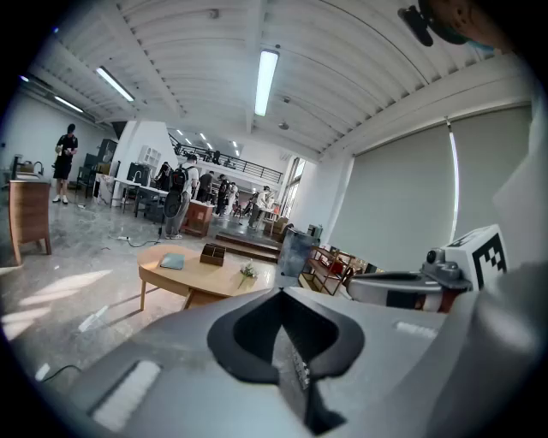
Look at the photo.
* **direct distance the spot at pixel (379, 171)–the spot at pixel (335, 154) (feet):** 4.0
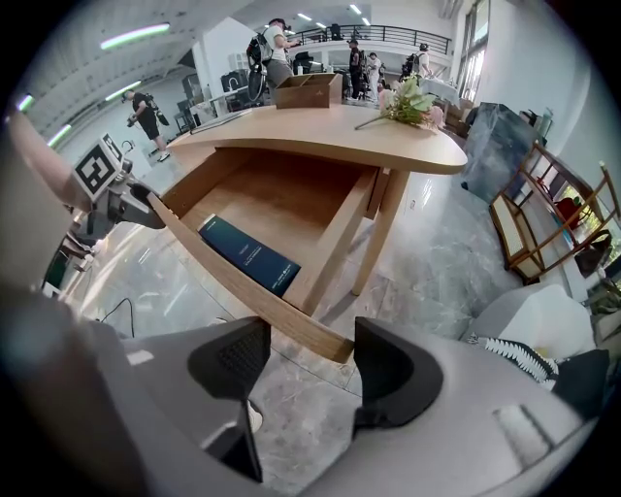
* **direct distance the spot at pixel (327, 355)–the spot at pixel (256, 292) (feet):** 0.2
